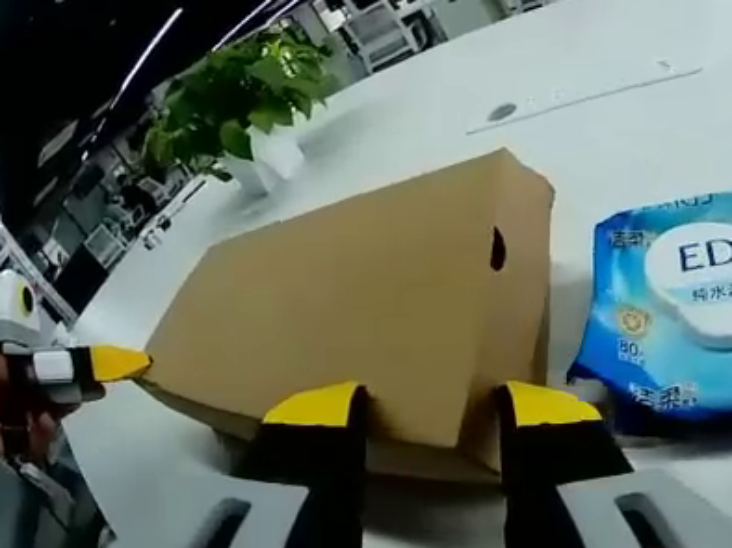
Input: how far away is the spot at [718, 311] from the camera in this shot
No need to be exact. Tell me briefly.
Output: About 4 inches from the camera.
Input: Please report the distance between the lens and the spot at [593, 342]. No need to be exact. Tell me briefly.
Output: 5 inches.
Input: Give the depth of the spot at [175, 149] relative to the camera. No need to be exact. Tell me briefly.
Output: Depth: 24 inches.
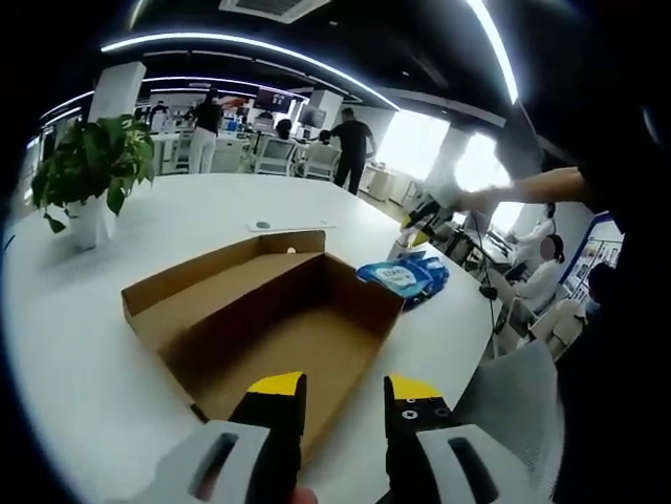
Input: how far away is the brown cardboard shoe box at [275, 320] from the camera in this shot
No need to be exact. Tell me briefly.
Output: About 13 inches from the camera.
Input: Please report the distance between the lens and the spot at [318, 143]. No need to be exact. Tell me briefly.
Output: 106 inches.
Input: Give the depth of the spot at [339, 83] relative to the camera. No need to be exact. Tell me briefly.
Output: Depth: 147 inches.
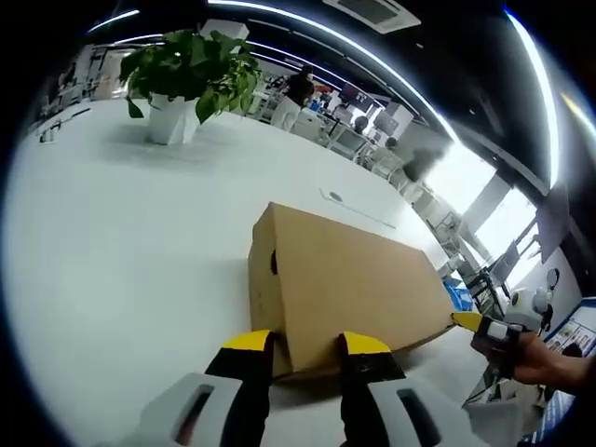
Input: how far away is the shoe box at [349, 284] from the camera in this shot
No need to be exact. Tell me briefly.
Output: About 6 inches from the camera.
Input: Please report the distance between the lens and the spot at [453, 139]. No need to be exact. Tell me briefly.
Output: 135 inches.
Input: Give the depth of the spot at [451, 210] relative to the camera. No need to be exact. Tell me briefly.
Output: Depth: 139 inches.
